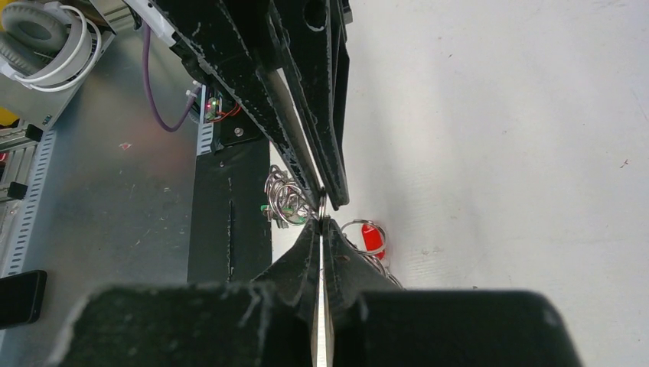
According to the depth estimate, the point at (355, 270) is 0.088 metres from the camera.
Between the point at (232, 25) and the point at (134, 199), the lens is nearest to the point at (232, 25).
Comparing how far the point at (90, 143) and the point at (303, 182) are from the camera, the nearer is the point at (303, 182).
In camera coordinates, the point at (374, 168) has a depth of 0.430 metres.
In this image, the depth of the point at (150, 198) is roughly 0.525 metres.
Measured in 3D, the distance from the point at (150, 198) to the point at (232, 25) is 0.488 metres.
